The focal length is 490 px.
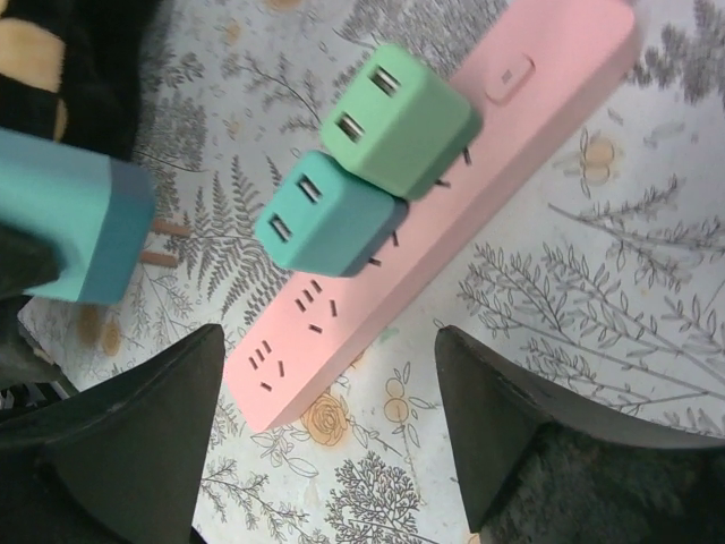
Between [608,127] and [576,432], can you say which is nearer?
[576,432]

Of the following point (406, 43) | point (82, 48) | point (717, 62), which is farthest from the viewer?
point (82, 48)

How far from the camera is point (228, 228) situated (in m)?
0.302

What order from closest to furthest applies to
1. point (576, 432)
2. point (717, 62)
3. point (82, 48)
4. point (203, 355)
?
point (576, 432), point (203, 355), point (717, 62), point (82, 48)

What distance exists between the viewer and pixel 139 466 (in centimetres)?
7.9

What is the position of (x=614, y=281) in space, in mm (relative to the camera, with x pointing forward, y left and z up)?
(182, -90, -4)

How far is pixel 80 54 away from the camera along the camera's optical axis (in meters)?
0.324

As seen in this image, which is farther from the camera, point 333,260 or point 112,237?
point 333,260

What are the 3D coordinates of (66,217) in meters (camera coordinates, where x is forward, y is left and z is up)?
(0.126, 0.079, 0.015)

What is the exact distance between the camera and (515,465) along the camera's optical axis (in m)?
0.083

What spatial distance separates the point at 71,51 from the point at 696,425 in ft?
1.271

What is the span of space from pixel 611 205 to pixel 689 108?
3.9 centimetres

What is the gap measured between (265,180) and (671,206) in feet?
0.657

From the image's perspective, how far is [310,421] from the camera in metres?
0.252

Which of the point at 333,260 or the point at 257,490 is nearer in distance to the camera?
the point at 333,260

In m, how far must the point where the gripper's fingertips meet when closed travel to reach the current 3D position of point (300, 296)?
0.080

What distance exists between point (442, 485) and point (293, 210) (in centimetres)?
13.3

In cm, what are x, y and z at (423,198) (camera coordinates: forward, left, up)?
(19.4, -2.3, 2.9)

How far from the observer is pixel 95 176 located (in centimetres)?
12.9

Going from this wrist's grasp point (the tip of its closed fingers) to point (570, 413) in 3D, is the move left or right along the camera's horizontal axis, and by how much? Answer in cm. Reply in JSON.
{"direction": "right", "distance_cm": 4.5}

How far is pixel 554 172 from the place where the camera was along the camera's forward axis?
0.196 metres

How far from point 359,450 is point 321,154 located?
143 millimetres

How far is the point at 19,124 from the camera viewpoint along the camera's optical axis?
0.278 m

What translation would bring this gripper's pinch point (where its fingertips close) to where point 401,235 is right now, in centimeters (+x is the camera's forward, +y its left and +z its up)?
(5.0, -2.6, 3.5)

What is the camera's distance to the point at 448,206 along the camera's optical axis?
18.9 cm

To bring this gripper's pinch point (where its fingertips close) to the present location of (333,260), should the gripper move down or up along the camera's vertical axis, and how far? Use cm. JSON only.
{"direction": "up", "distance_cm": 2.4}

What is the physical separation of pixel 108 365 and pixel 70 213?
11.16 inches
